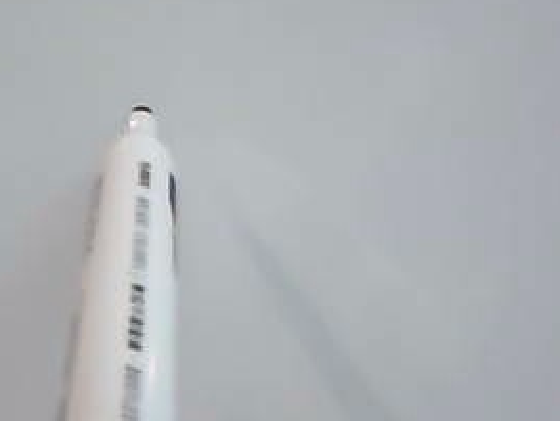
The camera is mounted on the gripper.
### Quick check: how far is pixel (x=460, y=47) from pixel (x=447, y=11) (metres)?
0.008

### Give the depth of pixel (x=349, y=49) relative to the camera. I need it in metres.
0.199

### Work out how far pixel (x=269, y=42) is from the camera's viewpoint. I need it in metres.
0.204

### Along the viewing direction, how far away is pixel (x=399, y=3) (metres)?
0.196

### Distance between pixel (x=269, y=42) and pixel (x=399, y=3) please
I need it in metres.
0.028

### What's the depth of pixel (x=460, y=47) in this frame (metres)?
0.191

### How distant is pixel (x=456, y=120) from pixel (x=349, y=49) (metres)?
0.027

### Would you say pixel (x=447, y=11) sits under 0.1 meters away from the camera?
nope

